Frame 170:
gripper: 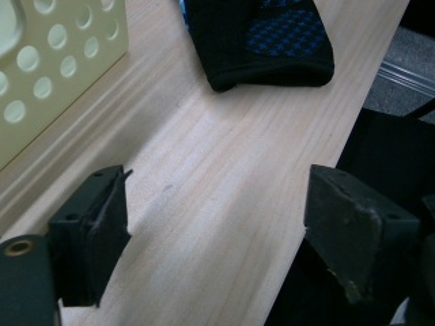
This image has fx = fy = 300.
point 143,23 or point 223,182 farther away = Point 143,23.
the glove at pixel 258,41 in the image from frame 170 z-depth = 6.3 inches.
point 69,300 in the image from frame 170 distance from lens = 2.5 inches.
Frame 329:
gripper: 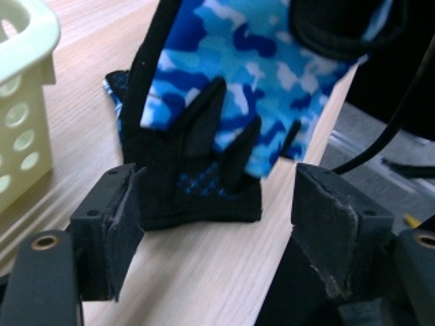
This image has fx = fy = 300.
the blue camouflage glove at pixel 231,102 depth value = 4.3 inches.
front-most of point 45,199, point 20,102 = Point 20,102.
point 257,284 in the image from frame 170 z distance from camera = 4.5 inches.
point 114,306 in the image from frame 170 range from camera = 4.0 inches.
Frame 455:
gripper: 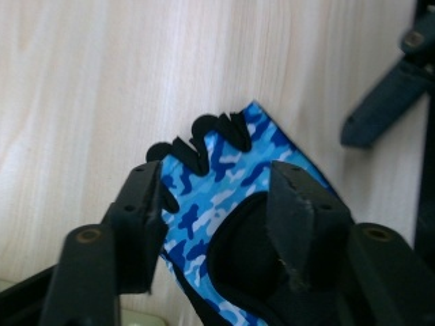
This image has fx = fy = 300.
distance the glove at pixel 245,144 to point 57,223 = 5.4 inches.
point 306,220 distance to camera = 3.0 inches.
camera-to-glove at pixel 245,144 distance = 6.1 inches.
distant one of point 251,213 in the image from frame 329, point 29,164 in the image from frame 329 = Point 251,213 in the image from frame 329.
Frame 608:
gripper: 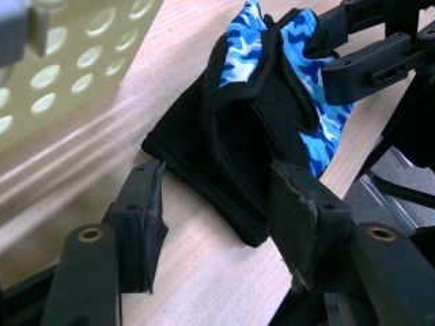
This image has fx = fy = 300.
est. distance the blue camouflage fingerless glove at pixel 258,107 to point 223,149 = 1.0 inches.
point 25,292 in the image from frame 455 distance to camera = 2.4 inches.
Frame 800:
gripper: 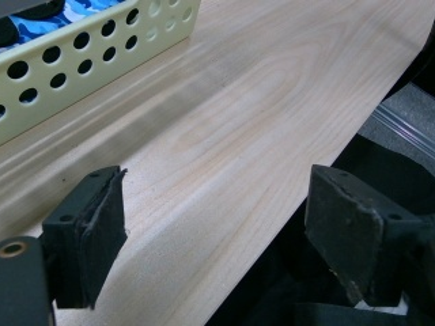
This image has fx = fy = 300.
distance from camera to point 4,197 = 4.8 inches.
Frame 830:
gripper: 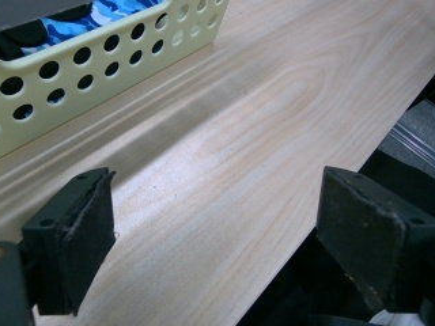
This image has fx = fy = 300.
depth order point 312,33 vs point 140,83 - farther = Point 312,33.
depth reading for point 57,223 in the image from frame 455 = 7.5 inches.
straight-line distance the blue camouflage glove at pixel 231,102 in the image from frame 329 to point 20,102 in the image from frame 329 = 2.9 inches.
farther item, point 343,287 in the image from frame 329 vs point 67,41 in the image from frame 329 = Point 67,41 in the image from frame 329.
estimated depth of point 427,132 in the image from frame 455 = 6.8 inches.
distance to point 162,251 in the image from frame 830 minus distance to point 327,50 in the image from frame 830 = -4.5 inches.
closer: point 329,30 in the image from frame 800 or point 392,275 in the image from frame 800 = Point 392,275 in the image from frame 800.
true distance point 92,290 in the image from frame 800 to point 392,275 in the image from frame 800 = 2.8 inches.
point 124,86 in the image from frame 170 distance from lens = 6.0 inches.
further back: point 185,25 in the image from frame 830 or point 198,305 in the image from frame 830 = Point 185,25 in the image from frame 830.
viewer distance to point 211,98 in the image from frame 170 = 6.2 inches.
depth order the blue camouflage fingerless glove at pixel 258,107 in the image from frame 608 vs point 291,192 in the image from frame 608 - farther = The blue camouflage fingerless glove at pixel 258,107 in the image from frame 608.
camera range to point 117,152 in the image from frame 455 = 7.3 inches.
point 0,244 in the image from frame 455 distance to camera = 7.7 inches.
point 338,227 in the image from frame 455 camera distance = 2.9 inches.
